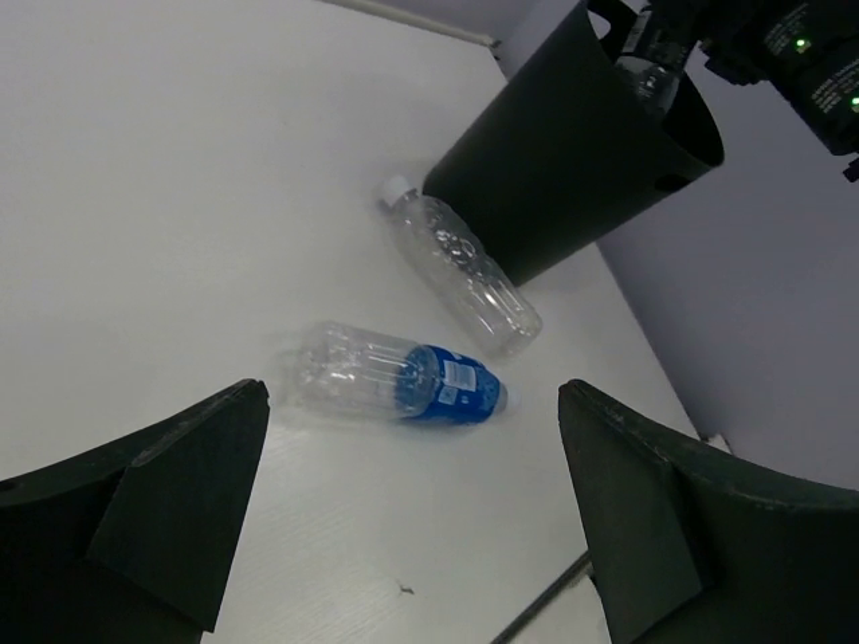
Operator: How far sideways must you move the gripper to be aligned with the plain bottle located at (465, 262)? Round it.
Robot: Right 4 centimetres.
Operator: How much more must the gripper move forward for its fingers to be level with the bin located at (564, 161)? Round it.
Robot: 32 centimetres.
Operator: Does reaching the bin located at (564, 161) mean moving the hand left or right?
Robot: Right.
Operator: In this wrist-cam shot, is the blue-label bottle located at (401, 379) on the left or the right side of the fingers?
Robot: Left.
